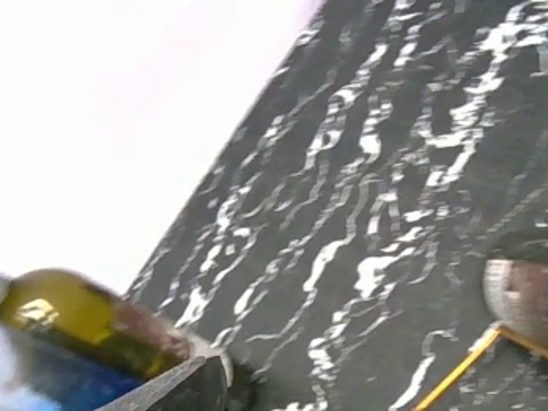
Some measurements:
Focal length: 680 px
The surface at (323, 282) and the surface at (429, 120) are 7.1 inches apart.
The distance separating the surface at (229, 216) and the surface at (111, 148) is roughly 5.8 inches.
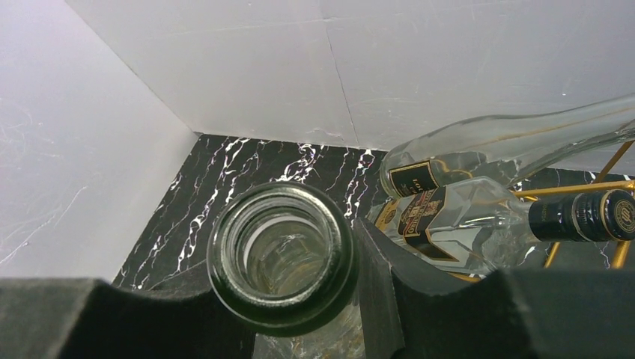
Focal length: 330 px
The surface at (337, 69) and the surface at (356, 117) are 3.4 inches apart.
The distance separating the surface at (390, 205) and the surface at (292, 201) is roughly 11.8 inches.
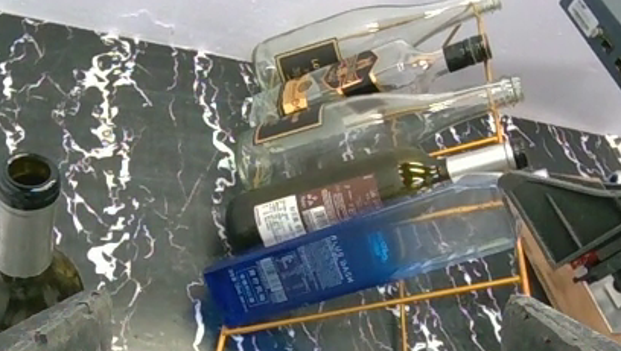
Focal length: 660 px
The surface at (203, 231) and the surface at (31, 63) are 11.4 inches apart.
The distance separating the surface at (166, 195) and the surface at (204, 35) is roughly 10.6 inches.
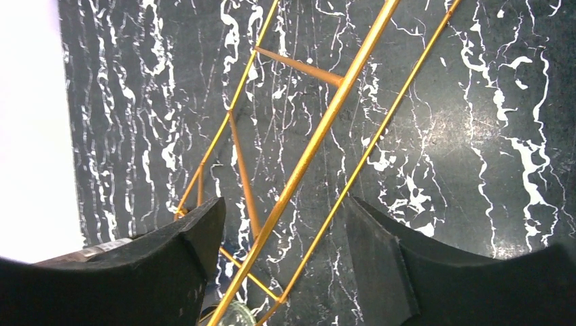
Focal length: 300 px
The surface at (299, 141) and the surface at (448, 162) are 6.4 inches apart.
The distance separating the surface at (531, 94) and the surface at (206, 266) is roughly 12.1 inches.
